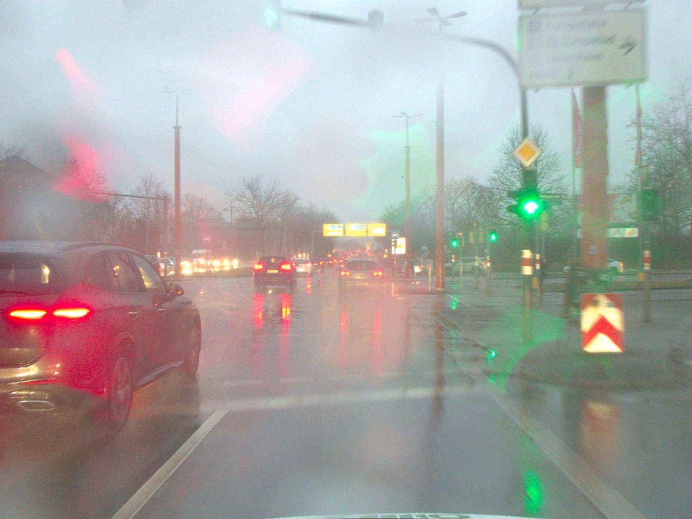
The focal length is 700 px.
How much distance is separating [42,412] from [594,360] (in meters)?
8.94

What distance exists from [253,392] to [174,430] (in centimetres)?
213

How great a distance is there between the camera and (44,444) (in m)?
4.89

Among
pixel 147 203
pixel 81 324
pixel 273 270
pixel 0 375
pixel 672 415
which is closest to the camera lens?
pixel 0 375

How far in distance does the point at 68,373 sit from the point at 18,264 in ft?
2.71

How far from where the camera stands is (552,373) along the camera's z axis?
9333mm

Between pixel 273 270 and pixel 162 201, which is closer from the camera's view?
pixel 273 270

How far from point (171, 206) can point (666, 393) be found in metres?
39.4

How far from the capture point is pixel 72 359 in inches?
196

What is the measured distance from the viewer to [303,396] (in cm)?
788

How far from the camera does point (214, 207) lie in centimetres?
4550

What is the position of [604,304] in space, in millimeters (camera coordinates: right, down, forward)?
(3485, 583, 9258)

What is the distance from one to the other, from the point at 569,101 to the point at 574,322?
3452 mm

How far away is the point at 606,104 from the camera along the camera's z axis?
434 inches

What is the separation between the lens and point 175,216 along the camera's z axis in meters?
45.0

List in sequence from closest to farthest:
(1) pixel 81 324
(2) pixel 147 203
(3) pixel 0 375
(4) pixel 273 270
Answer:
(3) pixel 0 375 → (1) pixel 81 324 → (4) pixel 273 270 → (2) pixel 147 203

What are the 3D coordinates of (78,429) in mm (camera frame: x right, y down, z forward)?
(-1850, 1123, 4945)

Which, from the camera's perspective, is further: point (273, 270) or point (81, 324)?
point (273, 270)

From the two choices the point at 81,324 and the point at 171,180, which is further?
the point at 171,180

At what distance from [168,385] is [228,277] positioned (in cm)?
4453

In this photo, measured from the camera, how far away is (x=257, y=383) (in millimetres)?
8741

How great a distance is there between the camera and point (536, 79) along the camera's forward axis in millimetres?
11115

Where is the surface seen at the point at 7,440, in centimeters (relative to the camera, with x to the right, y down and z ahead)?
(-224, 115, 475)
